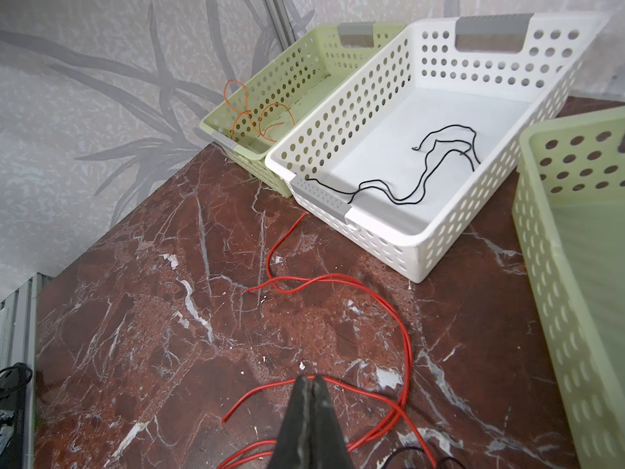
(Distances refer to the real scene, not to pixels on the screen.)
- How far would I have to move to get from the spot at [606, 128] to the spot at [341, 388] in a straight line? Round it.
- 27 centimetres
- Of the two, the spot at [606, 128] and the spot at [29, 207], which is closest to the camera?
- The spot at [606, 128]
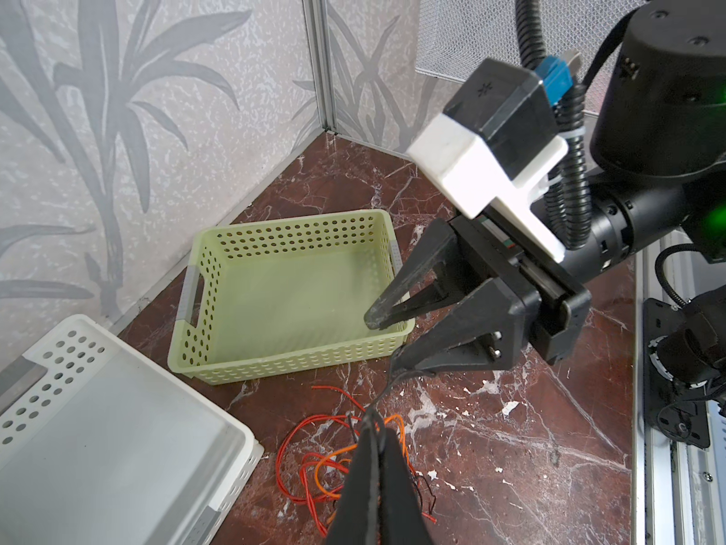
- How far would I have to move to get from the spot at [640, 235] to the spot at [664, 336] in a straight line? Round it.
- 41 centimetres
